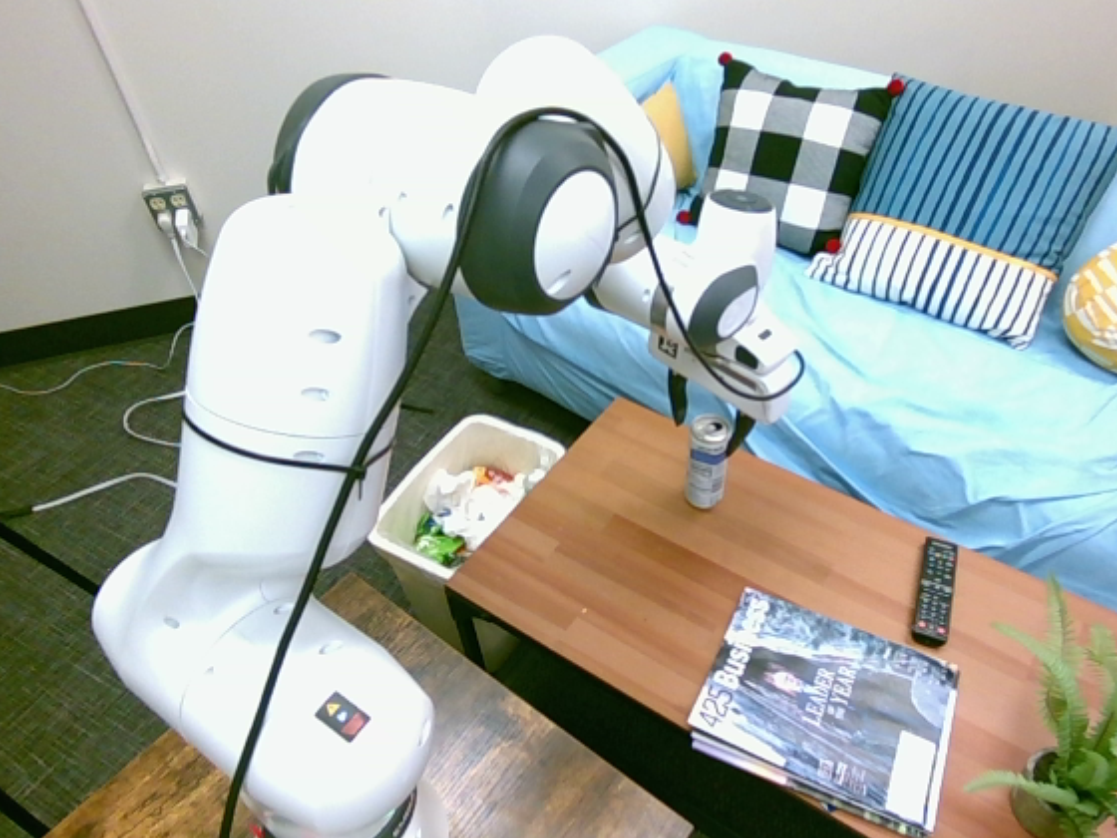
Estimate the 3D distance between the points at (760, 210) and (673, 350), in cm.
23.8
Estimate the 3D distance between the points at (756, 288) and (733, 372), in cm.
14.4
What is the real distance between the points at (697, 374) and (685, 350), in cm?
3.4
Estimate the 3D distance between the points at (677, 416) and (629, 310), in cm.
27.7
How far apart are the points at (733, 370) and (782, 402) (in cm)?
7.0
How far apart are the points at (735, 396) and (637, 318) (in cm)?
19.4
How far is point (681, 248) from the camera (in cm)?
79.6
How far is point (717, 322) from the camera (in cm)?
77.5
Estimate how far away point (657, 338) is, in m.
1.00
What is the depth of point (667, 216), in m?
0.59
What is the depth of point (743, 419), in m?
0.97
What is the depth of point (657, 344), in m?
1.00
